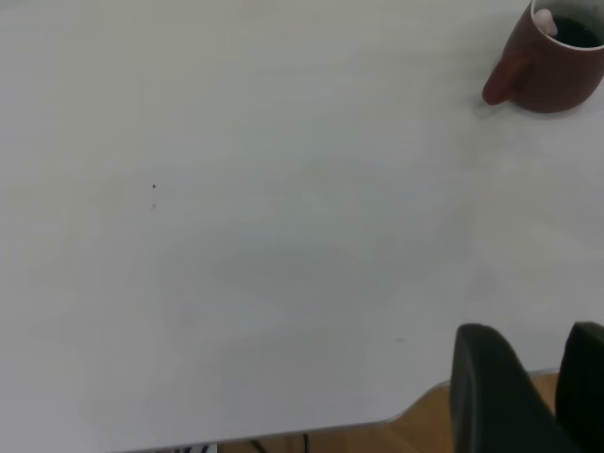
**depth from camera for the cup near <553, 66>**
20.3 inches.

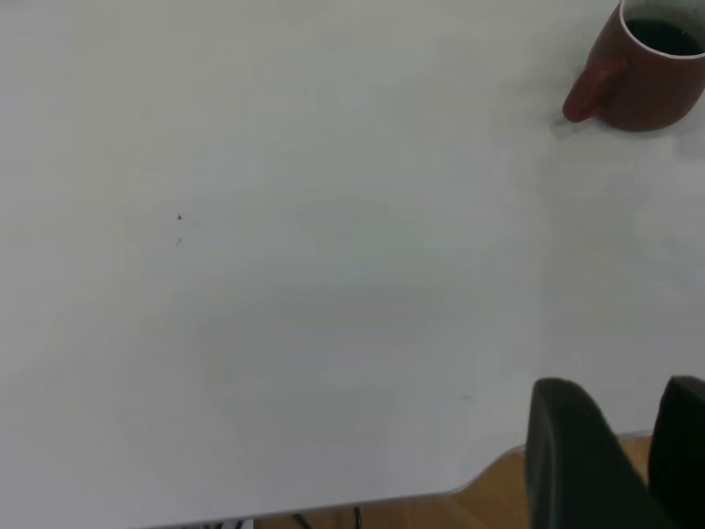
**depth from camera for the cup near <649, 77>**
20.3 inches.

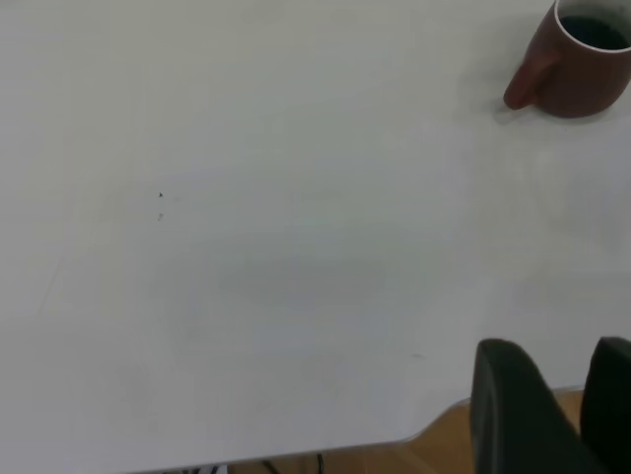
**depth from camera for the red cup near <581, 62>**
20.0 inches.

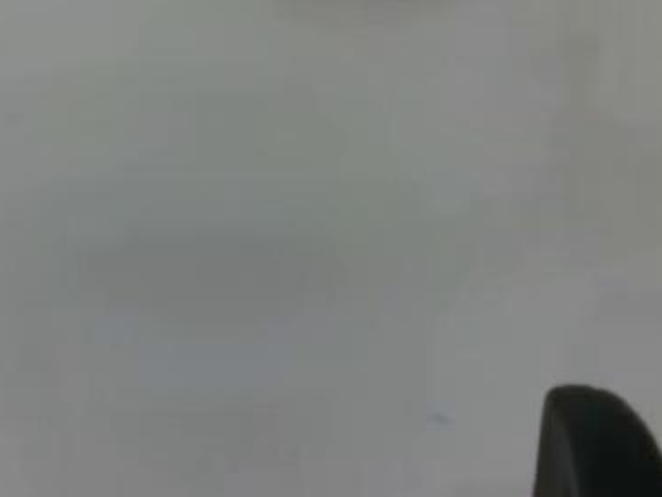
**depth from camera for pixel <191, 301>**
19.8 inches.

